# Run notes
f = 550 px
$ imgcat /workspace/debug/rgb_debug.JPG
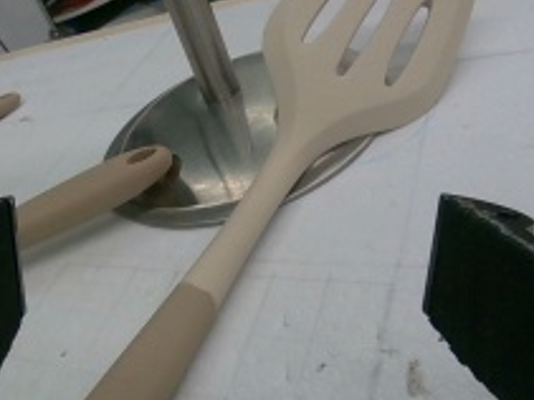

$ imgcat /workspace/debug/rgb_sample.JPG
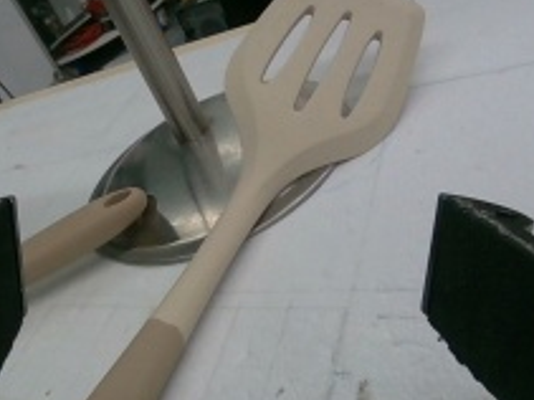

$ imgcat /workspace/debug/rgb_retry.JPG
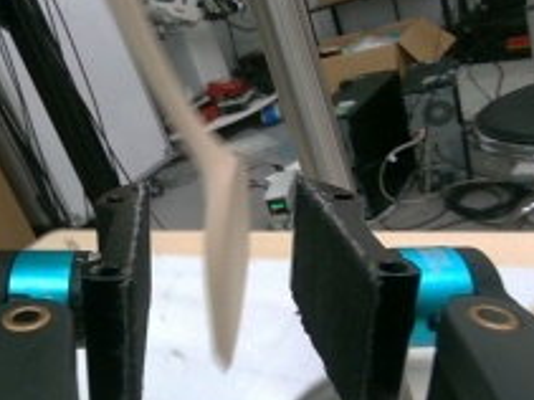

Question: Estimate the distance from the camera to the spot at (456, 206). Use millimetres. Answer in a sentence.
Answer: Relative to the camera, the spot at (456, 206) sits at a depth of 1688 millimeters.

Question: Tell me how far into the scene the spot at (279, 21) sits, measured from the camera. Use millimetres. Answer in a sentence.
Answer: From the lens, the spot at (279, 21) is about 194 millimeters away.

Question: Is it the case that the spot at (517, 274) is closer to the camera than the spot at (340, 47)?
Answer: Yes.

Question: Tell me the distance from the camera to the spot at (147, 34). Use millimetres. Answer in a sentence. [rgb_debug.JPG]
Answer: From where the picture was taken, the spot at (147, 34) is about 435 millimeters away.

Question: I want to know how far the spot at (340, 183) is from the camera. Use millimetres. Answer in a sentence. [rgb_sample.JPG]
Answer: From where the picture was taken, the spot at (340, 183) is about 238 millimeters away.

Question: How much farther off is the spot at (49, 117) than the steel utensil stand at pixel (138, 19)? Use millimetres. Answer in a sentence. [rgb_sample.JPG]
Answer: With the steel utensil stand at pixel (138, 19) set to zero depth, the spot at (49, 117) sits at 218 millimeters.

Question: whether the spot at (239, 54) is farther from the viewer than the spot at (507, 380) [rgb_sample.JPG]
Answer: Yes.

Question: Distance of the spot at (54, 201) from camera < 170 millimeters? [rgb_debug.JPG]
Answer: No.

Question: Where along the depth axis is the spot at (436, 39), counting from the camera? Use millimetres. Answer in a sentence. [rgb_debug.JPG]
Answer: Measured from the camera, the spot at (436, 39) is 249 millimeters away.

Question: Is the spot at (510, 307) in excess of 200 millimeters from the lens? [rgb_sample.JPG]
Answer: No.

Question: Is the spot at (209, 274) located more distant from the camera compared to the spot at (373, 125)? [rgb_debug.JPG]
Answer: No.

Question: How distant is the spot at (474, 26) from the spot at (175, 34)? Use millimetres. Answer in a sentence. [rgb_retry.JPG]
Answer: The straight-line distance between the spot at (175, 34) and the spot at (474, 26) is 1440 millimeters.

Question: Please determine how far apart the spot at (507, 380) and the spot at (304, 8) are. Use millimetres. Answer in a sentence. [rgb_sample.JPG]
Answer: A straight line from the spot at (507, 380) to the spot at (304, 8) would be 219 millimeters long.

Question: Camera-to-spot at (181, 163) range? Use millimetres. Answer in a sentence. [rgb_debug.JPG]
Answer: The depth of the spot at (181, 163) is 248 millimeters.

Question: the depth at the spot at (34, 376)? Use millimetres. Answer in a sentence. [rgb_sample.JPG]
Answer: Looking through the camera, the spot at (34, 376) is about 209 millimeters away.

